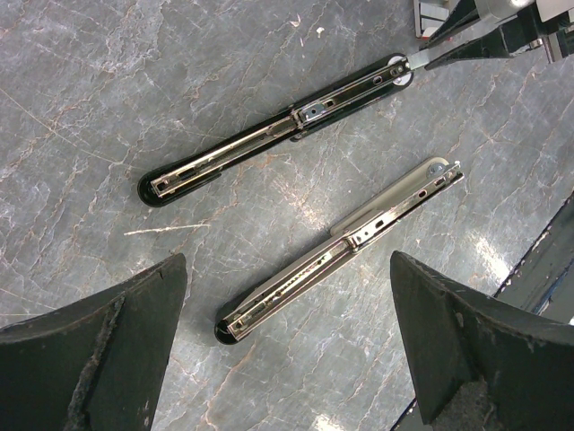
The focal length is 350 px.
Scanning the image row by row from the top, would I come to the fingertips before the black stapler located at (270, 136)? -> no
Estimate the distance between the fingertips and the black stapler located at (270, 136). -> 17.3 cm
